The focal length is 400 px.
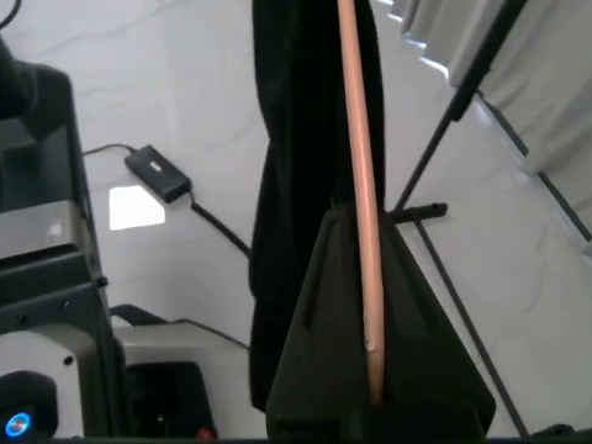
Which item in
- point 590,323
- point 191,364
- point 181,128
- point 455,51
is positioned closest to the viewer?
point 191,364

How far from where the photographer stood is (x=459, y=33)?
1668 millimetres

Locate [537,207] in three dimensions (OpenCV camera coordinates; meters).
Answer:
(0.891, -0.052, 1.419)

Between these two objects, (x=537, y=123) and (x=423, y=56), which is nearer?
(x=537, y=123)

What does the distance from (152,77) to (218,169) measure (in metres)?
0.525

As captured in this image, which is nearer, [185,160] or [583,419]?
[583,419]

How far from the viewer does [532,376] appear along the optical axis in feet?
3.510

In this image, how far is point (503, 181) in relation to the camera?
1476 mm

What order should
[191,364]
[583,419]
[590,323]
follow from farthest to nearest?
[590,323], [583,419], [191,364]

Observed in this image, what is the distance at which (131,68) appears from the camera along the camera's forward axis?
1.580 metres

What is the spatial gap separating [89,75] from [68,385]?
1504 mm

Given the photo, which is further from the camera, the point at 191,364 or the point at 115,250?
the point at 115,250

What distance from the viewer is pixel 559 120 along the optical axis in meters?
1.345

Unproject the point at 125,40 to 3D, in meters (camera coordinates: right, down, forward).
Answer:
(-0.695, -0.744, 1.670)

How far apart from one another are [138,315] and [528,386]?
1.018 meters

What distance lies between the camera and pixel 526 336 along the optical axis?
3.732 feet

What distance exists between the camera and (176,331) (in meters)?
0.814

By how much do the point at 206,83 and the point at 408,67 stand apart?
0.912 meters

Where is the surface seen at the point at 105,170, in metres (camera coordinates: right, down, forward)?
(-0.601, -0.162, 1.303)

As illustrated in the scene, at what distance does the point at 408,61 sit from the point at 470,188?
0.748 m

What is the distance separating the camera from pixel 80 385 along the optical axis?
32.8 centimetres

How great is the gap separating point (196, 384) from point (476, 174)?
1235 mm

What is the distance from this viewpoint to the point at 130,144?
1372 mm
